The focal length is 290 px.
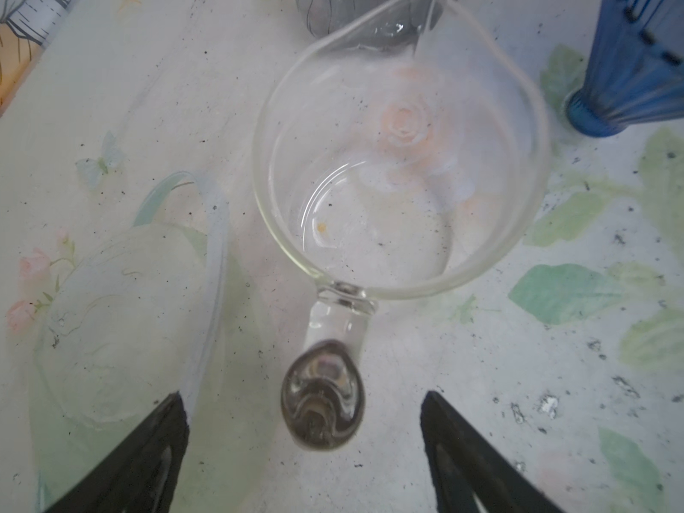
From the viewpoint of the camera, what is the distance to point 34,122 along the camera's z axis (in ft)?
0.717

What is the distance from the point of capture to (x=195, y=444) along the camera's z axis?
176 millimetres

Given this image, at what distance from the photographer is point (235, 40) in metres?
0.212

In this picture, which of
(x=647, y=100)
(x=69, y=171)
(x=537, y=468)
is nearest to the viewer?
(x=647, y=100)

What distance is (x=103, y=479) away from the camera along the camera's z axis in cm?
5.8

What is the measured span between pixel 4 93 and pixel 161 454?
1.296 feet

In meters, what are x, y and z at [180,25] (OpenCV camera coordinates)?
(-0.134, -0.180, 0.218)

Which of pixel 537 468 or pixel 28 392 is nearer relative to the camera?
pixel 537 468

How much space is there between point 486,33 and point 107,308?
31.4 cm

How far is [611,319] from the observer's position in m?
0.171

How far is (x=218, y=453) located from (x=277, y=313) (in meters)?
0.088

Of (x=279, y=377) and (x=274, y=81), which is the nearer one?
(x=279, y=377)

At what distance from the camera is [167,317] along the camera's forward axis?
0.615 ft

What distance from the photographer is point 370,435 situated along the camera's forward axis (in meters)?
0.171

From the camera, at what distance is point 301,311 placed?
0.597 ft

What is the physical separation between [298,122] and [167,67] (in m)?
0.124

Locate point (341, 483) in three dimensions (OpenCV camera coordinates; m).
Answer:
(-0.002, 0.120, 0.168)

